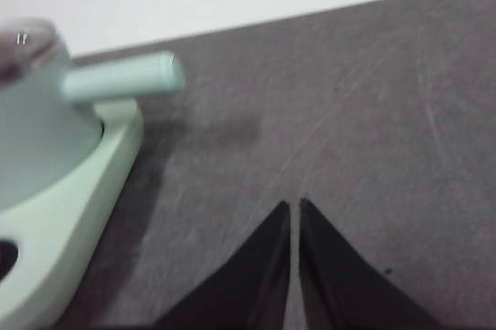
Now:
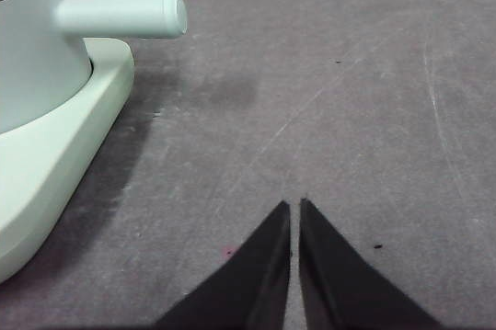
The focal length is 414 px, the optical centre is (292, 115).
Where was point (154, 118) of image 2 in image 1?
[165, 166]
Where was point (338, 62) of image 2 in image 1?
[336, 90]
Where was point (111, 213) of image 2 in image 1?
[133, 264]
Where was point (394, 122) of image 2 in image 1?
[394, 144]
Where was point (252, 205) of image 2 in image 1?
hidden
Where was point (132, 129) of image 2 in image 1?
[146, 179]
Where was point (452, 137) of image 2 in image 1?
[451, 153]
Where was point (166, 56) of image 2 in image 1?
[172, 103]
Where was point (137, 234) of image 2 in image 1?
[158, 283]
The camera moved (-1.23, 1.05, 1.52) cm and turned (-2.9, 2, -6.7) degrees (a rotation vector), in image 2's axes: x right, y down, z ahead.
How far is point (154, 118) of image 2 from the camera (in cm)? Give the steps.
Same point in image 1: (165, 166)
Lens distortion: small
With the camera's turn undone = (165, 166) rotated by (2.9, -2, 6.7) degrees = (146, 129)
Disparity in y = 129 − 118 = 11 px
Pixels from centre = 129 − 115 = 14 px
Depth = (focal length × move down − pixels from centre × move ahead) ÷ disparity = (414 × 1.05 − 14 × 1.52) ÷ 11 = (434.7 − 21.28) ÷ 11 = 413.42 ÷ 11 = 37.6 cm
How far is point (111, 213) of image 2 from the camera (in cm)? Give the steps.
Same point in image 1: (133, 264)
Lens distortion: small
With the camera's turn undone = (133, 264) rotated by (2.9, -2, 6.7) degrees = (104, 223)
Disparity in y = 223 − 213 = 10 px
Pixels from centre = 223 − 115 = 108 px
Depth = (focal length × move down − pixels from centre × move ahead) ÷ disparity = (414 × 1.05 − 108 × 1.52) ÷ 10 = (434.7 − 164.16) ÷ 10 = 270.54 ÷ 10 = 27.1 cm
